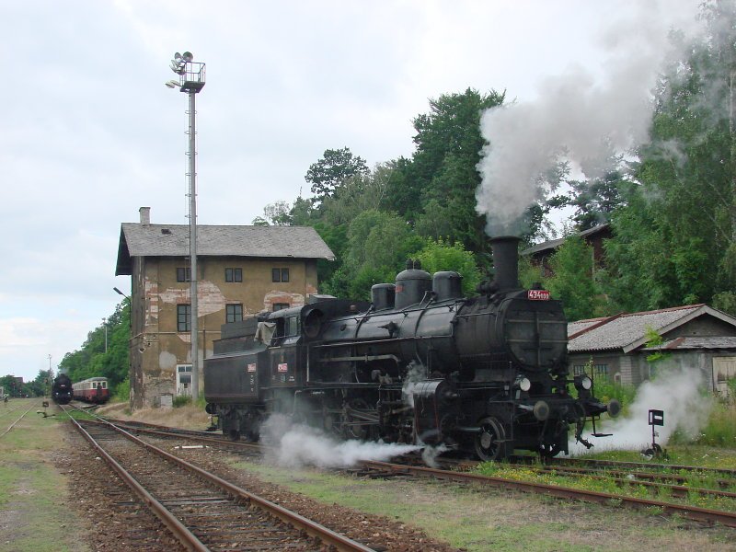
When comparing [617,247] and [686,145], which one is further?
[617,247]

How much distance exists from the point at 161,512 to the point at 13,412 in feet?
143

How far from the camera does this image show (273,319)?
18.4 meters

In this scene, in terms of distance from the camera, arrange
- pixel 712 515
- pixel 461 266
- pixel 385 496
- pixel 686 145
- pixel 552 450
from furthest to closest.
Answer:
1. pixel 461 266
2. pixel 686 145
3. pixel 552 450
4. pixel 385 496
5. pixel 712 515

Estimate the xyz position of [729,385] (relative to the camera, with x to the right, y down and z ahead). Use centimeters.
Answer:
(906, 273, 1989)

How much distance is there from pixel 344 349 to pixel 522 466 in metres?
5.22

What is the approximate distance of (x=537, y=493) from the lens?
9.57m

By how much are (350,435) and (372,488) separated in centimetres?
446

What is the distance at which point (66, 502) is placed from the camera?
10.5 meters

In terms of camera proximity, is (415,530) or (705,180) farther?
(705,180)

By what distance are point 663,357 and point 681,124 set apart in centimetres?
1046

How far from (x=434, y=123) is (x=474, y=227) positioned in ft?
56.6

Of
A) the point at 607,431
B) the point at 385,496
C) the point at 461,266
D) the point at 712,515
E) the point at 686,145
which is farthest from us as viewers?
the point at 461,266

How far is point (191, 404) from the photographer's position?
32.8 meters

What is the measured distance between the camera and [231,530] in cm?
831

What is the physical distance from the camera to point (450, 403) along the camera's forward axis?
12.6m

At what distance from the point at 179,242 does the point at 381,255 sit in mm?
11913

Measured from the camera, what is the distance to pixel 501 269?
12805 mm

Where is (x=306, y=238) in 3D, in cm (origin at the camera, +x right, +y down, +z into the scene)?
(-342, -208, 4434)

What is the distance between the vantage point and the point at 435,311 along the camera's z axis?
1375 centimetres

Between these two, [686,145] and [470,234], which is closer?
[686,145]

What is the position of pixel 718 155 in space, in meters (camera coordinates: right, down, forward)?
(12.49, -4.32, 28.30)

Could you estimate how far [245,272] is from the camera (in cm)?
4203
